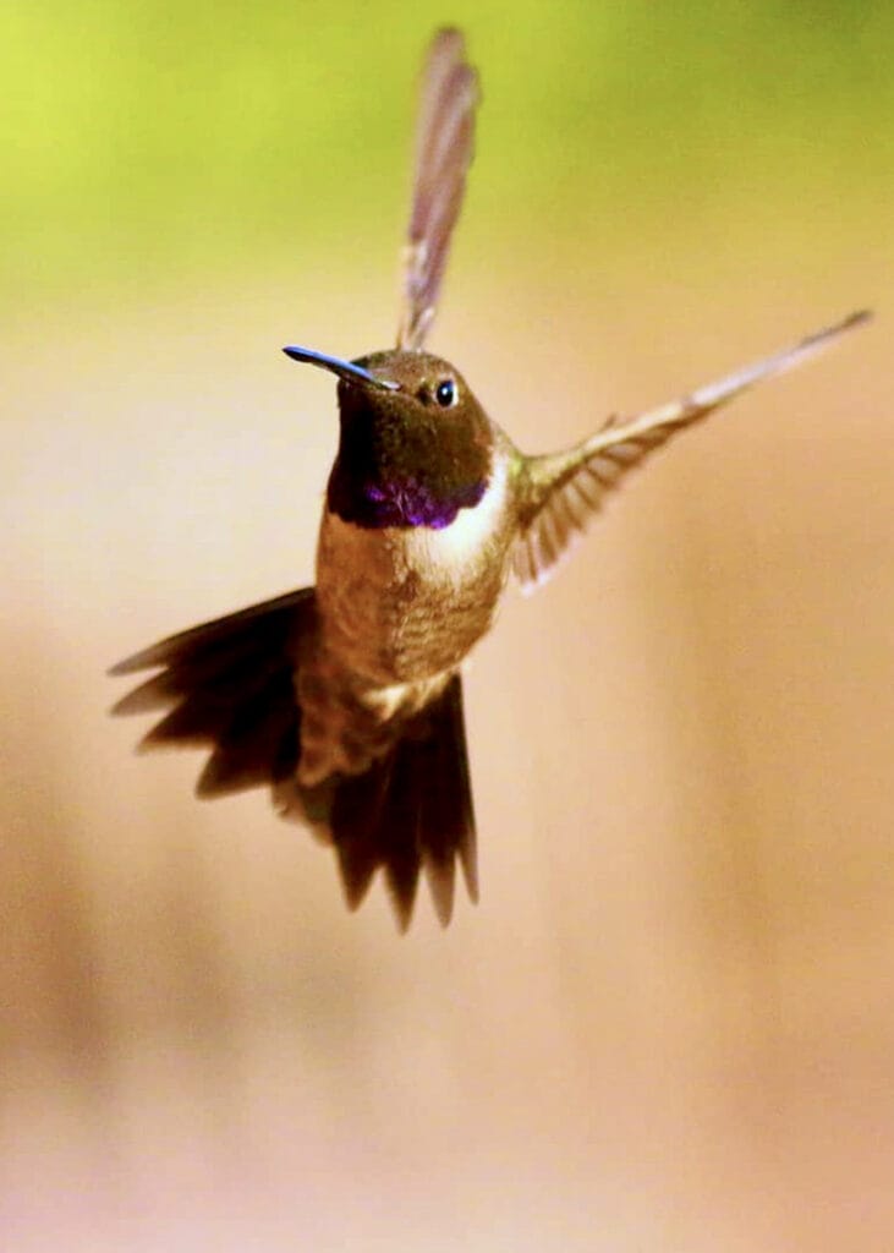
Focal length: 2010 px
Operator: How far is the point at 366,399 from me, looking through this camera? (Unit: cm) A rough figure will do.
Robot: 19 cm.
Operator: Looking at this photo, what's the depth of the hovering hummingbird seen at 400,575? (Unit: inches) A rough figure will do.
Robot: 8 in.
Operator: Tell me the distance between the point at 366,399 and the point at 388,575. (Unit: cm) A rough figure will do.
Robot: 2 cm.
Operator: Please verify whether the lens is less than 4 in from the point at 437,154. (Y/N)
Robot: N.
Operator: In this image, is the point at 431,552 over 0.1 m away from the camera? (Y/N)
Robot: Y.
